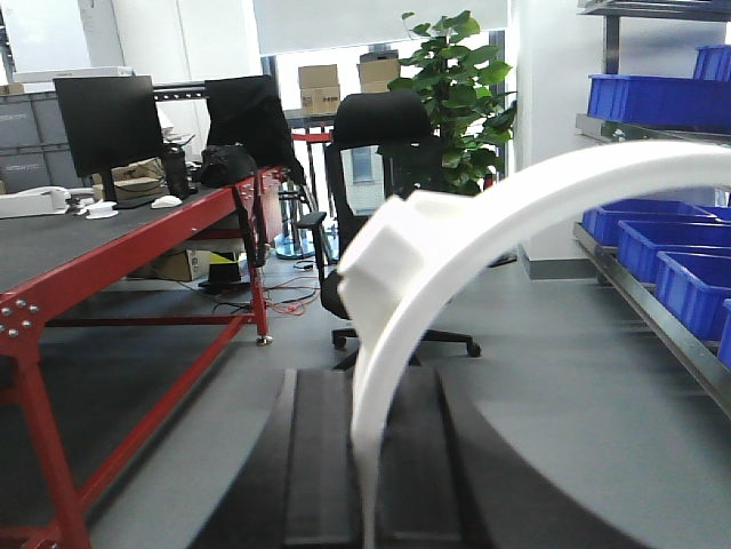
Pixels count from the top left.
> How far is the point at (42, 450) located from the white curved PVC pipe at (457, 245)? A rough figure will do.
150 cm
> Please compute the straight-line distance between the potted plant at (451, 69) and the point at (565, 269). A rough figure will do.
130 cm
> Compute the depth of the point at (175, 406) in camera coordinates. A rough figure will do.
217 cm
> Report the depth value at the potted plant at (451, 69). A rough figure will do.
325 cm
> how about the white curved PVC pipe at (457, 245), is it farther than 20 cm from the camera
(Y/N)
N
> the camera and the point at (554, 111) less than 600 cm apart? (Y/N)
Y
